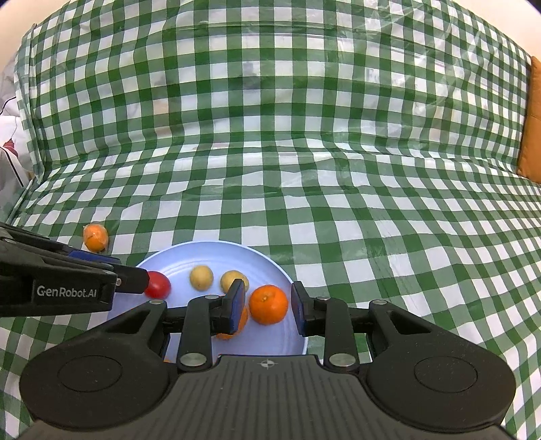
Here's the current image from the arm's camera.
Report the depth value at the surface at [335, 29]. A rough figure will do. The surface at [335, 29] sits about 14 inches away.
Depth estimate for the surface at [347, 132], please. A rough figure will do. Looks like 19 inches.
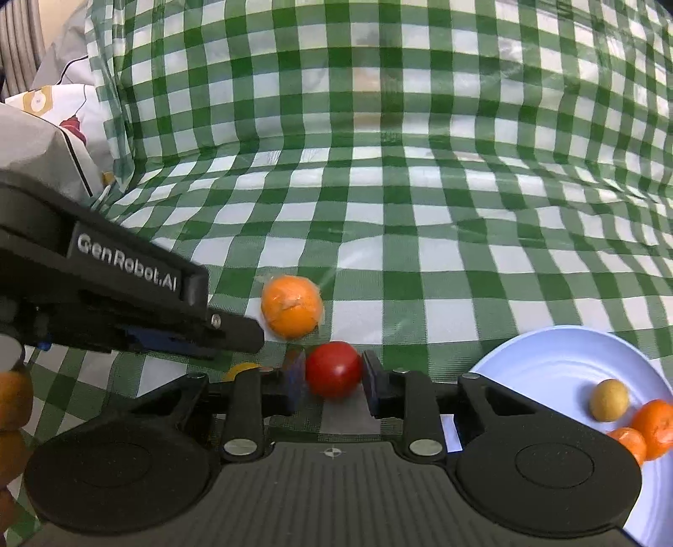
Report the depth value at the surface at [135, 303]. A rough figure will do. The surface at [135, 303] sits about 3 inches away.
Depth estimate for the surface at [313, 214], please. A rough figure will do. Looks like 11 inches.
